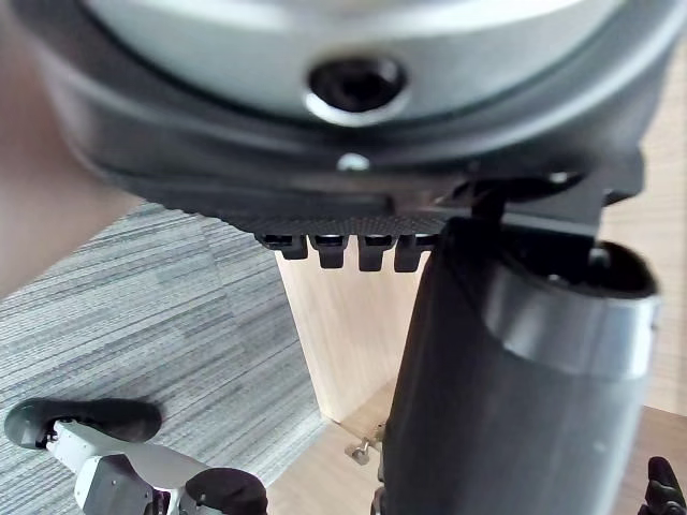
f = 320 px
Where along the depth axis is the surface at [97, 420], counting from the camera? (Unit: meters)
Approximately 0.482 meters.
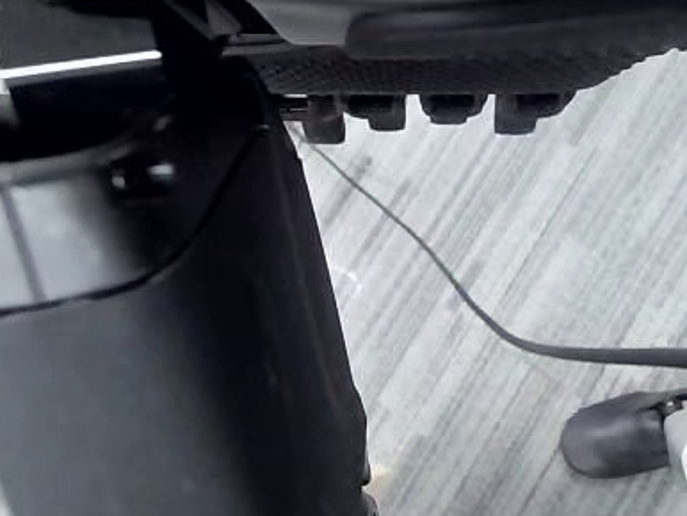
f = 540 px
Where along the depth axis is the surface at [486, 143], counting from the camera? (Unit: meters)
Approximately 0.662 meters.
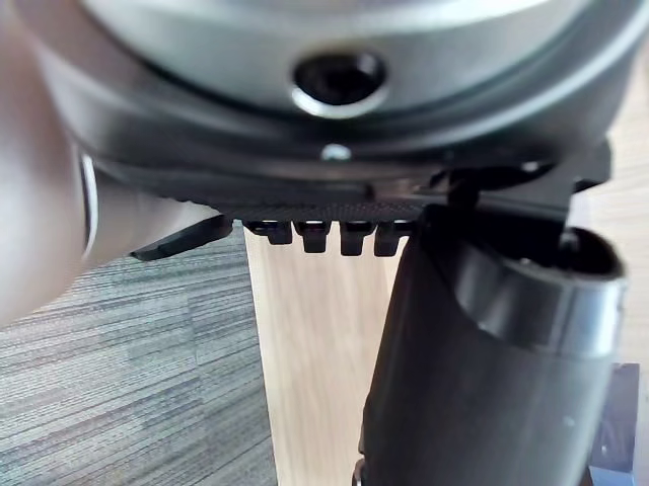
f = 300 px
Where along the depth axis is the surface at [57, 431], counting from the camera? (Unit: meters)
Approximately 0.383 meters.
